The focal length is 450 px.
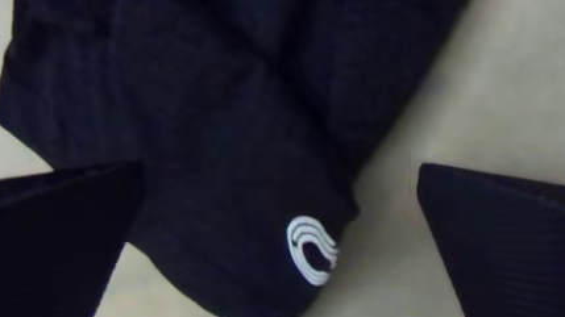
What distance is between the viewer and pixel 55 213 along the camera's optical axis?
0.235ft

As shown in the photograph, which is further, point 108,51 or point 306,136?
point 108,51

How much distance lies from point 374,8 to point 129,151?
4.44 inches

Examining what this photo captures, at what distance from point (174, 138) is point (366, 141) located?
70 mm

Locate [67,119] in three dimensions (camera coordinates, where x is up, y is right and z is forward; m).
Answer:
(0.014, -0.096, 0.188)

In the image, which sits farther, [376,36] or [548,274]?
[376,36]

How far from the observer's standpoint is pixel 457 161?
14.0 cm

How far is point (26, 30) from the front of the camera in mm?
180

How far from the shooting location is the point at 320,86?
5.72 inches

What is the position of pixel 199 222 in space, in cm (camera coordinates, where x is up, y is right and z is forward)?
(-2.5, -3.1, 17.1)

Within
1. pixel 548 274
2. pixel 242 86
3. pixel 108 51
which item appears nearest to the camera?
pixel 548 274

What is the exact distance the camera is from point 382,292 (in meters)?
0.16

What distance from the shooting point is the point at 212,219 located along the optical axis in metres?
0.17

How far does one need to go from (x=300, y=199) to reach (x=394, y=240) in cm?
3.7

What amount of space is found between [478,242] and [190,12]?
4.48 inches

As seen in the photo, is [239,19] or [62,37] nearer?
[239,19]

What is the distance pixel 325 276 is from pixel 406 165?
0.04m

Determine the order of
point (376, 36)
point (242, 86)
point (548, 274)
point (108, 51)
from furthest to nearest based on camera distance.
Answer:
point (108, 51)
point (242, 86)
point (376, 36)
point (548, 274)

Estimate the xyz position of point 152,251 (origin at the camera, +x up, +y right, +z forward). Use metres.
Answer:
(-0.042, -0.055, 0.186)

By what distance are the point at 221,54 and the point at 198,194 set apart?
54mm

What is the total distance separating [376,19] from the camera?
0.12m

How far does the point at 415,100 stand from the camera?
14.0 cm

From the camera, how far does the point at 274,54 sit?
0.14m
